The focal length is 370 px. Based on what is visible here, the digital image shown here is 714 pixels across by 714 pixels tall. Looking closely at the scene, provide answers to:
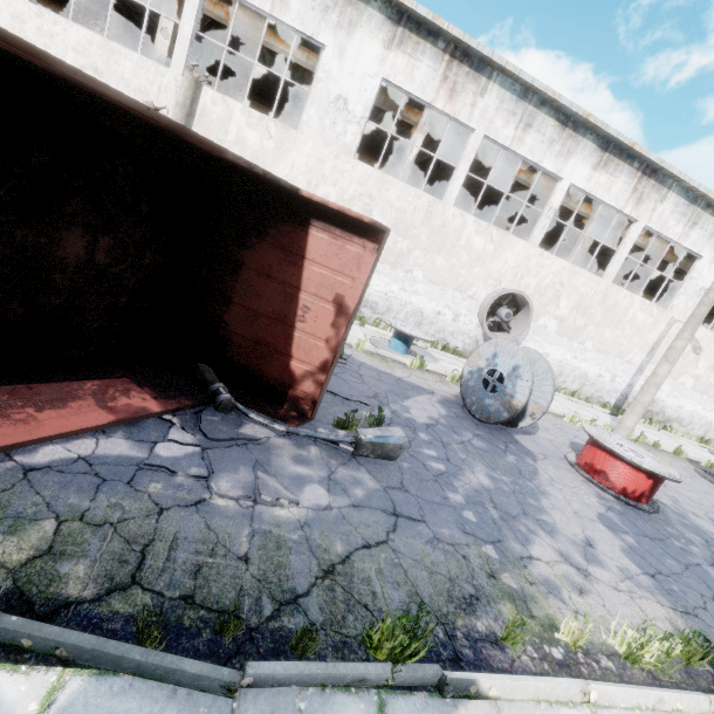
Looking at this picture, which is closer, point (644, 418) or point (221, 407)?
point (221, 407)

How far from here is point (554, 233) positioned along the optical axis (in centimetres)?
3232

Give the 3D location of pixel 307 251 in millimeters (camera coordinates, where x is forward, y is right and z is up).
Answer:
(5145, -686, 1465)

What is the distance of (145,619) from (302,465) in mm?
2525

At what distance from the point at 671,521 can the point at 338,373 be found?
7.81m

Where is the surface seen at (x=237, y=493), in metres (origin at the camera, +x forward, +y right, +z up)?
(3.90, -1.24, -1.41)

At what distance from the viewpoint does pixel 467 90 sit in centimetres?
1274

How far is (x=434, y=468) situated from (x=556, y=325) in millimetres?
13283

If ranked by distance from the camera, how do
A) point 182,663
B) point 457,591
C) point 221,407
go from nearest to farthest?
1. point 182,663
2. point 457,591
3. point 221,407

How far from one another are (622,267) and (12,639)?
4292cm

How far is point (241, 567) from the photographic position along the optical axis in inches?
126

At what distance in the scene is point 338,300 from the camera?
528 cm

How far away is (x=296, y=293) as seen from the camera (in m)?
5.31

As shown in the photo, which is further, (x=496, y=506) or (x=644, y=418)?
(x=644, y=418)

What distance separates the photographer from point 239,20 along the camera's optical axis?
1336 centimetres

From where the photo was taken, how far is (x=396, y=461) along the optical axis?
585 cm

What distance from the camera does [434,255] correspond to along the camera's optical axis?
14586mm

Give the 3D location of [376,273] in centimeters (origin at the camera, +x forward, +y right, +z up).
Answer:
(1446, 75, 325)

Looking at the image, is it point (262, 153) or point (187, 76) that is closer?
point (187, 76)

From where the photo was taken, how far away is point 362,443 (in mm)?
5435

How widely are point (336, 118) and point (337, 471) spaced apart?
1206 cm

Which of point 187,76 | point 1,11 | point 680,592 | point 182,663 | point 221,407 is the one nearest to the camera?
point 182,663

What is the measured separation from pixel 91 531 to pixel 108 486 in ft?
1.69
